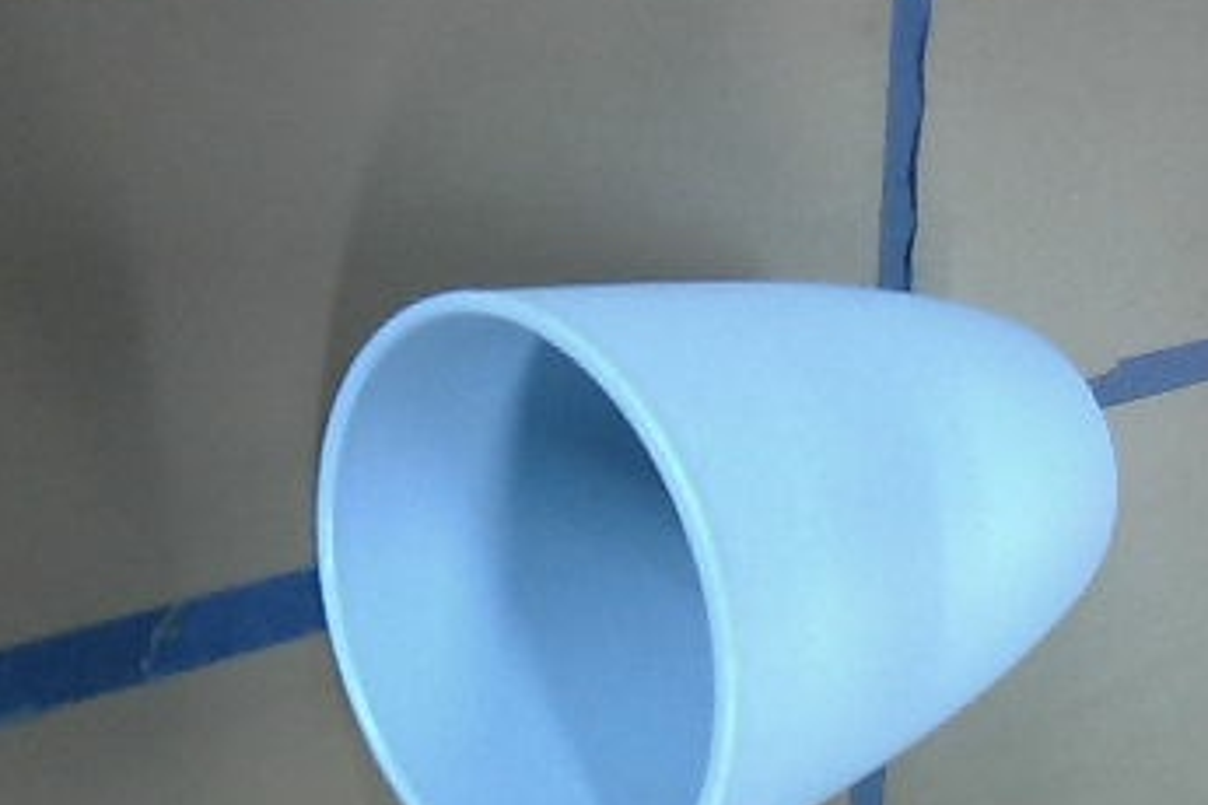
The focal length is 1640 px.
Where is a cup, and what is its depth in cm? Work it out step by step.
Position in the image: (632, 673)
Edges: (327, 603), (1069, 603)
Size in pixels = 1069 - 327 = 742 px
Physical size: about 10.7 cm
Depth = focal length * physical size / size in pixels = 1640 * 10.7 / 742 = 23.6 cm
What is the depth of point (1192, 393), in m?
0.365
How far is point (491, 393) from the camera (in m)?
0.227
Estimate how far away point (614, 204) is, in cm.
24.7
